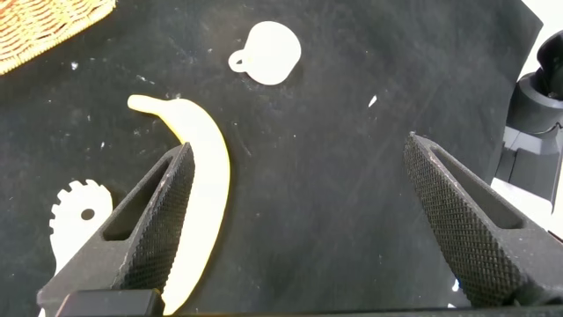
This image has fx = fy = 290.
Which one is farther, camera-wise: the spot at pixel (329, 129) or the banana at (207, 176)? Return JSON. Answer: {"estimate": "spot at pixel (329, 129)"}
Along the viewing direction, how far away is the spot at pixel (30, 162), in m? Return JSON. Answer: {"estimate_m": 0.218}
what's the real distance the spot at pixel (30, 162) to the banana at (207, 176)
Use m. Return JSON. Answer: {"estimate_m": 0.135}
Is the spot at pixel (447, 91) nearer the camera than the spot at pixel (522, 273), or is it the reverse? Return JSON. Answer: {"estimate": "spot at pixel (522, 273)"}
